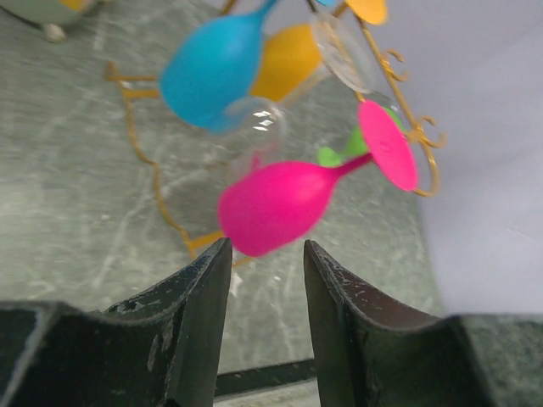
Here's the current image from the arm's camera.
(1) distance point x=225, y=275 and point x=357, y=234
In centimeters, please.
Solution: 64 centimeters
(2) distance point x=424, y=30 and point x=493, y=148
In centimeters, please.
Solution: 34 centimeters
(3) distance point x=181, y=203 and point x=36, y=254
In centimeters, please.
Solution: 19 centimeters
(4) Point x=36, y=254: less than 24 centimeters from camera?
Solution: Nope
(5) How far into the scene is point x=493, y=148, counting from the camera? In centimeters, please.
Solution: 83 centimeters
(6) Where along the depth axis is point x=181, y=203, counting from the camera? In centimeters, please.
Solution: 51 centimeters
